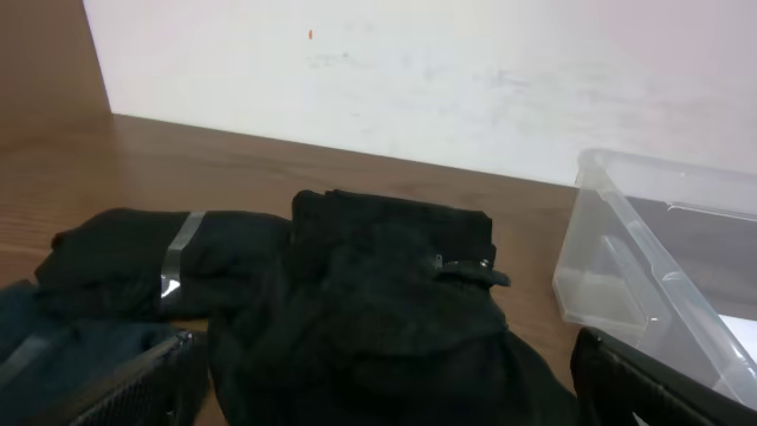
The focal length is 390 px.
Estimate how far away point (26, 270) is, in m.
0.327
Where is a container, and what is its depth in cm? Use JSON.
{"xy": [655, 282], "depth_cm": 21.2}
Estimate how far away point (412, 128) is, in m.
0.594
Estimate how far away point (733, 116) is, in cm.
52.7
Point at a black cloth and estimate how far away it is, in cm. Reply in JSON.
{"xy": [98, 273], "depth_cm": 26.6}
